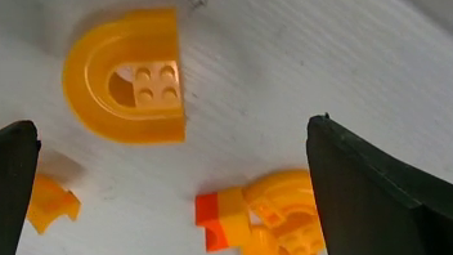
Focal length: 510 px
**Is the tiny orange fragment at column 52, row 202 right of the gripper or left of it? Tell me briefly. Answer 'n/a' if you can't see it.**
Going by the photo, left.

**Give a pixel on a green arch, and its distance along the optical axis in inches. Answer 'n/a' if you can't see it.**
n/a

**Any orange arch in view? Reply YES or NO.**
YES

